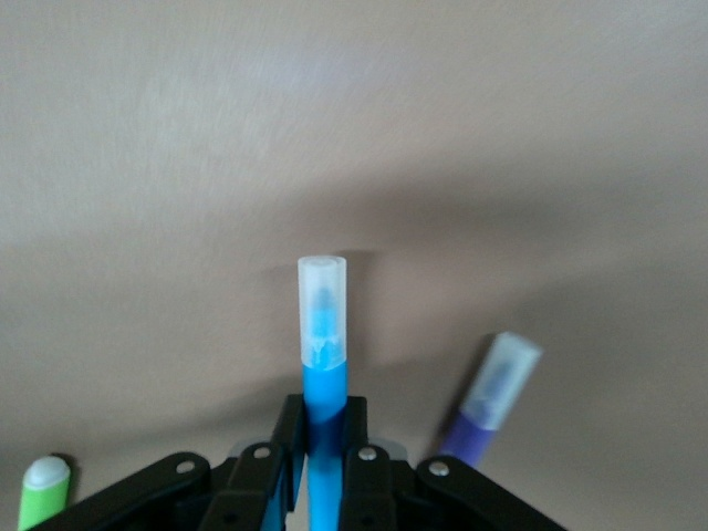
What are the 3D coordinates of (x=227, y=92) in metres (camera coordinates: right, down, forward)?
(-0.046, -0.061, 0.150)

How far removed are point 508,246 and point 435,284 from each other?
3.1cm

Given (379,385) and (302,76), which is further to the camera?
(379,385)

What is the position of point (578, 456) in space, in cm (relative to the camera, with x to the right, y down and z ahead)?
(9.5, 8.1, 18.1)

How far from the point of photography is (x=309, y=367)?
0.474 feet

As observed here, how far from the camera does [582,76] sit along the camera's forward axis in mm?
147

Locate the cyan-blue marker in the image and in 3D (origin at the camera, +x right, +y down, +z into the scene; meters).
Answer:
(323,366), at (-0.011, 0.033, 0.142)

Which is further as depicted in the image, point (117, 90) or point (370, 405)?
point (370, 405)

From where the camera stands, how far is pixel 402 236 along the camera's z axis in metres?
0.161

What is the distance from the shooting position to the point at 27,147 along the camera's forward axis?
15.5 centimetres

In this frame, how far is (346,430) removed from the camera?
13.4 cm

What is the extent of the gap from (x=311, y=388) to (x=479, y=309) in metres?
0.071

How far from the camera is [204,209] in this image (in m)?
0.159

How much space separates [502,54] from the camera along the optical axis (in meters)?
0.146

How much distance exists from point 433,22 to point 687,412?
0.184 metres

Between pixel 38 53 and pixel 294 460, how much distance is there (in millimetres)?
163

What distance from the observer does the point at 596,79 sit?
14.7 centimetres

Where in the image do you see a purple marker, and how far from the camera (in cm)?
(492, 399), 16.3 cm
